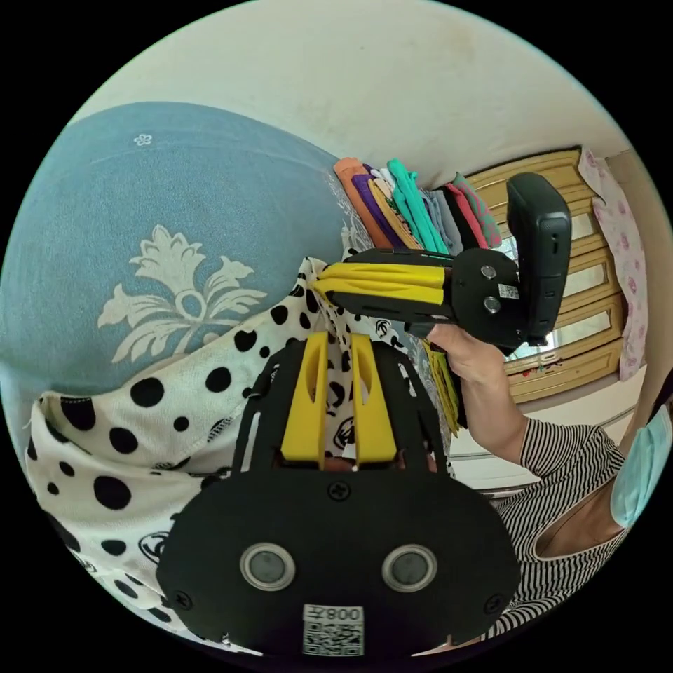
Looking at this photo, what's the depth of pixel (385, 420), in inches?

2.9 in

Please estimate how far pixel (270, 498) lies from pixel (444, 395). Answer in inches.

31.8 in

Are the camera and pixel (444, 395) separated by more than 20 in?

yes

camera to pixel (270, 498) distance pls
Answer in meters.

0.044 m

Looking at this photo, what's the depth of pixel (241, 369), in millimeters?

175 mm

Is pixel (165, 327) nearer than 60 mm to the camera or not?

no

